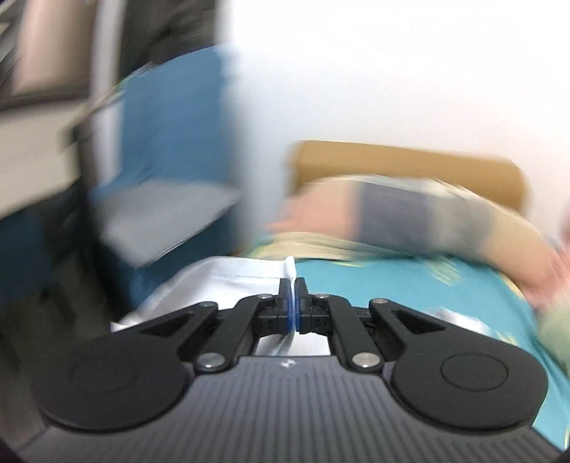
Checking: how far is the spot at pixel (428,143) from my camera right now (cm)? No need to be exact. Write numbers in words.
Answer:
eighty-one centimetres
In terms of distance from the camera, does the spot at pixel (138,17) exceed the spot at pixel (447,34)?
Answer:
yep
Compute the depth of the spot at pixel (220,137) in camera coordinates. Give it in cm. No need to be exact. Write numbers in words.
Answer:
eighty-one centimetres
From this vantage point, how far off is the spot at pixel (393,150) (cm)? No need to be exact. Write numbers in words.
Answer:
seventy-nine centimetres
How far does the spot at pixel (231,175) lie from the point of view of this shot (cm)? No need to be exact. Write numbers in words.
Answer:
one hundred nine centimetres
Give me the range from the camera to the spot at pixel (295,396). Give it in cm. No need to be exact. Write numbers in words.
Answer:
four centimetres
